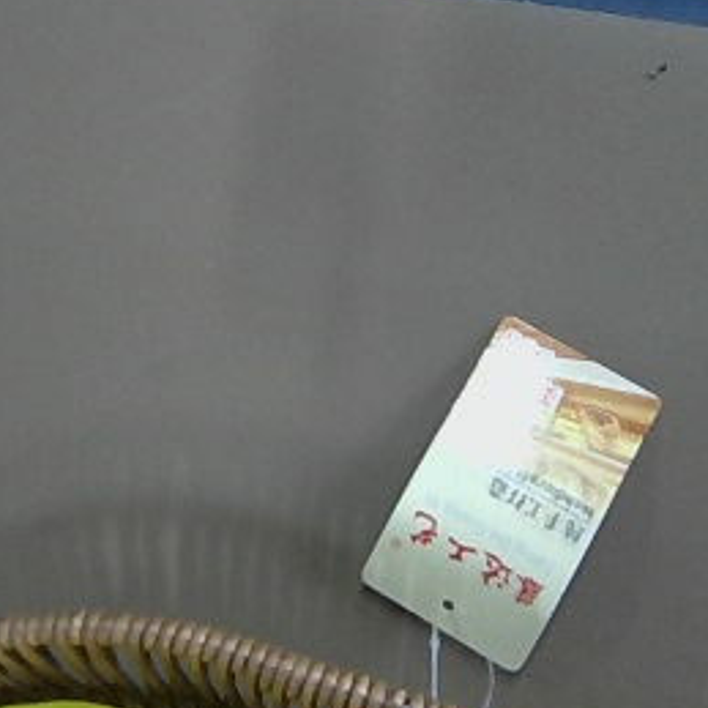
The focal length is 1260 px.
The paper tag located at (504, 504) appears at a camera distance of 29 cm.
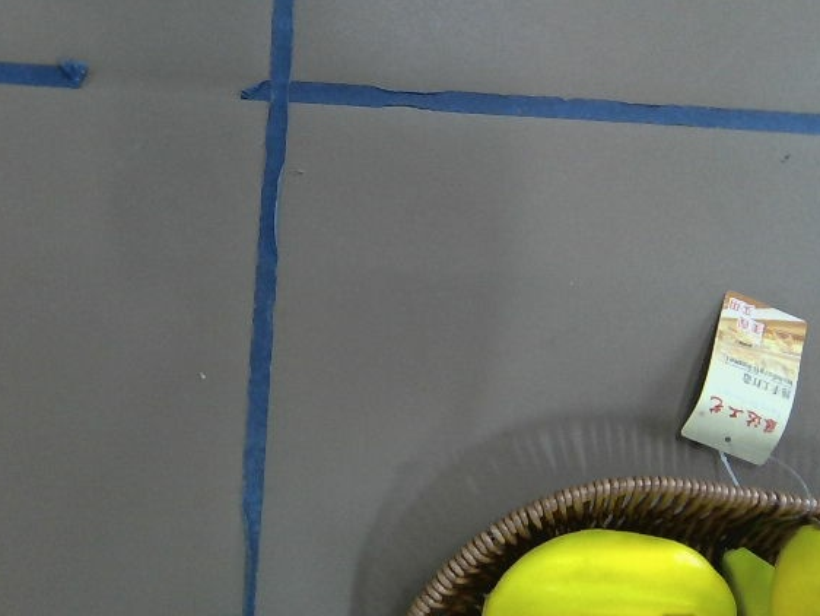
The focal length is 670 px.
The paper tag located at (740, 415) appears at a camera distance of 31 cm.
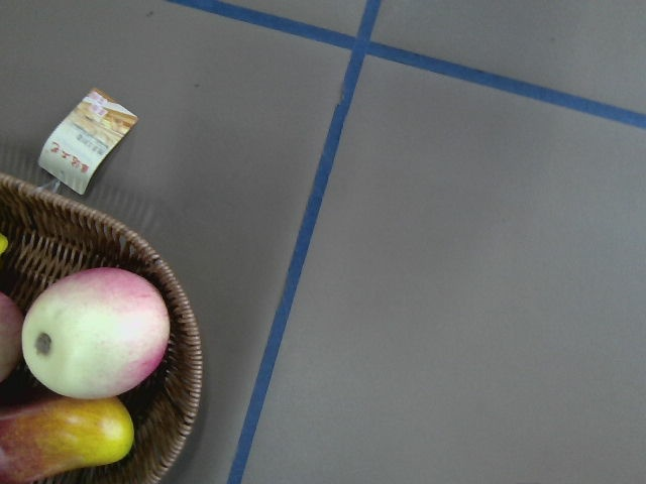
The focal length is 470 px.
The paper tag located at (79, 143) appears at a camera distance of 34 cm.
